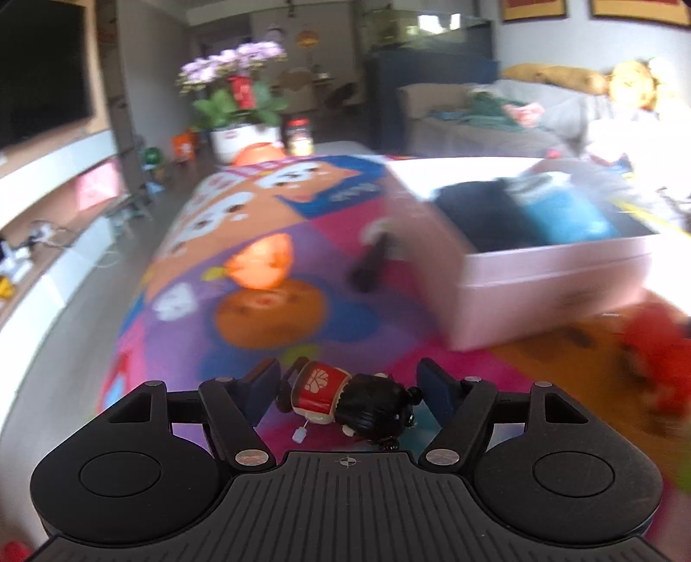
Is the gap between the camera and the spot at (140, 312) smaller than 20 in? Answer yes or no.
yes
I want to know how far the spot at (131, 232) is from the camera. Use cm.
178.0 cm
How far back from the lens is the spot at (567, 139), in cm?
117.6 cm
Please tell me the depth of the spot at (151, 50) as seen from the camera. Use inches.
95.4 in
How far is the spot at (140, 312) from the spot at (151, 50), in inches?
157.4 in
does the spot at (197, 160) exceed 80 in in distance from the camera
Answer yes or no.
yes
